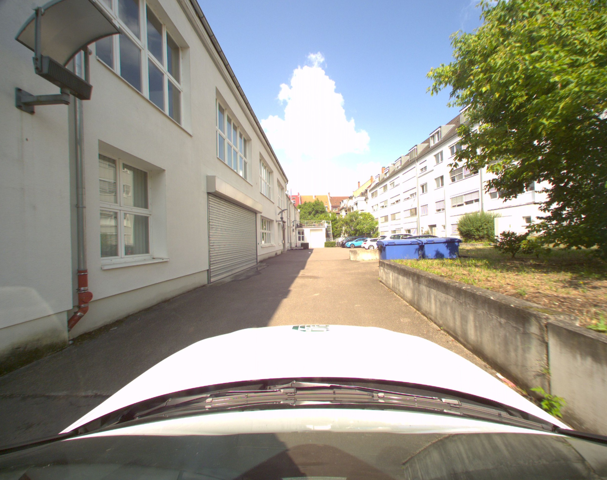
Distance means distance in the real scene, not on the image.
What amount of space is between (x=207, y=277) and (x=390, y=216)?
41.5 meters

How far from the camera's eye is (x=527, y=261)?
221 inches

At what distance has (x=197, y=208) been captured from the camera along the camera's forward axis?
24.3 ft

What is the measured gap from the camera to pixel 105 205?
13.3 ft

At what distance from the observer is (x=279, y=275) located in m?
9.85

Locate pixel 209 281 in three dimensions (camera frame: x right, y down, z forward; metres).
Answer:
(-3.55, 1.54, 8.22)

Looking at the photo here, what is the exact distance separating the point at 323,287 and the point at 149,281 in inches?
180

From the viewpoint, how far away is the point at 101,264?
13.0 feet

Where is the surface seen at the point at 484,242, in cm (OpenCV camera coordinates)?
(550, 11, 708)

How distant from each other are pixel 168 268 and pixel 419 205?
34.7 metres

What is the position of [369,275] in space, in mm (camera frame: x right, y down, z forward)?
(2373, 1378, 8667)

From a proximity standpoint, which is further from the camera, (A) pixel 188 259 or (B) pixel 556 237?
(A) pixel 188 259

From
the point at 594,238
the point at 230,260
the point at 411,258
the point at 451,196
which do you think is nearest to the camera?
the point at 594,238

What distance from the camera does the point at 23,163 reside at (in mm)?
2946

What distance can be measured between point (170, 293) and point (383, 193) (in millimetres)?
46454

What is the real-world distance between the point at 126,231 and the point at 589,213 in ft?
28.5

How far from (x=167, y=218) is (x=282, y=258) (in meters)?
11.4

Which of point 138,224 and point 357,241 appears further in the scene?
point 357,241

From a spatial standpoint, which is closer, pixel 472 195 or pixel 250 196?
pixel 472 195

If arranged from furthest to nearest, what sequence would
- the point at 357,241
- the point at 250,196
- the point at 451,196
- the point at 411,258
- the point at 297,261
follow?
1. the point at 357,241
2. the point at 451,196
3. the point at 297,261
4. the point at 250,196
5. the point at 411,258

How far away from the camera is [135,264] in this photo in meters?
4.85

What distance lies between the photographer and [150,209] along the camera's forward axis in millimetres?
6357

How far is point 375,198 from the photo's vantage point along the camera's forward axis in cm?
5150
